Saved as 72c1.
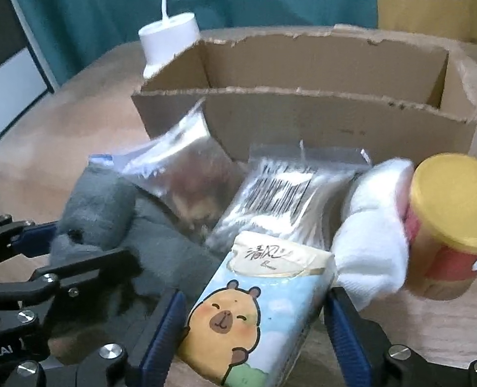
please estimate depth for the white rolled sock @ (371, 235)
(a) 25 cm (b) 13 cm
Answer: (b)
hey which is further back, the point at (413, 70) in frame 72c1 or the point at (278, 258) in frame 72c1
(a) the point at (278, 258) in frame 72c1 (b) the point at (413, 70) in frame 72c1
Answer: (b)
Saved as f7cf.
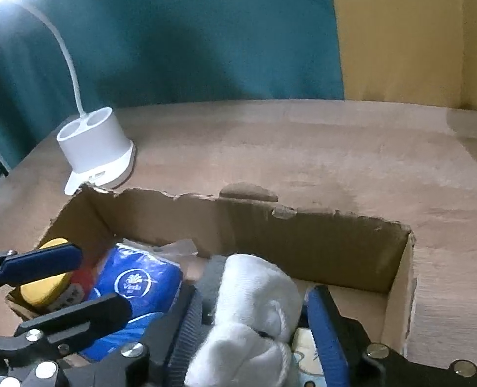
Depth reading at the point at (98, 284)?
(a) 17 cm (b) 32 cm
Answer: (a)
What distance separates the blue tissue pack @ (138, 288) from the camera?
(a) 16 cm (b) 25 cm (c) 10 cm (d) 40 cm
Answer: (a)
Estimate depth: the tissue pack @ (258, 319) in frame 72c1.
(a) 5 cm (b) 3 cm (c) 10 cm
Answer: (c)
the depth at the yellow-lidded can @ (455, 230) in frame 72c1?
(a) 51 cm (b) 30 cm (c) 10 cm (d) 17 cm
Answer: (c)
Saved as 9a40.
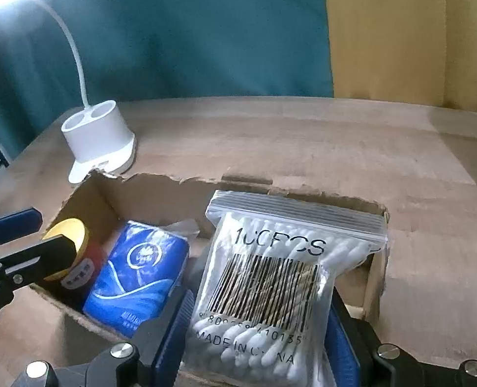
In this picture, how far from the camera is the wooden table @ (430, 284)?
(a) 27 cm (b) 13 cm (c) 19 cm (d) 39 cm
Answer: (c)
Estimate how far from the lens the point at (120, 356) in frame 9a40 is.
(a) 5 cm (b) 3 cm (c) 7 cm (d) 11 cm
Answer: (c)
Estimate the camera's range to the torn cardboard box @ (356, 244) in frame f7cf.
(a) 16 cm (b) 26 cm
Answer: (a)
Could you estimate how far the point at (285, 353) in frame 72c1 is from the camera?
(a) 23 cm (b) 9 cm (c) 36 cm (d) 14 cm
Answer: (b)
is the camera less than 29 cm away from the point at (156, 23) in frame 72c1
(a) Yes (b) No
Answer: (b)
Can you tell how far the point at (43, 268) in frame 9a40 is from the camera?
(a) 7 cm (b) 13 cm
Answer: (b)
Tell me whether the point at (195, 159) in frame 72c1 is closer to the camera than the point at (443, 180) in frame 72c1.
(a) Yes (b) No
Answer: (b)
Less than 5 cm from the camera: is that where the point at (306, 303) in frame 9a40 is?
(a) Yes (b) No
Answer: (b)
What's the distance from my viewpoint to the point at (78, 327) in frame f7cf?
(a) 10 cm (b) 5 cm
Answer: (a)
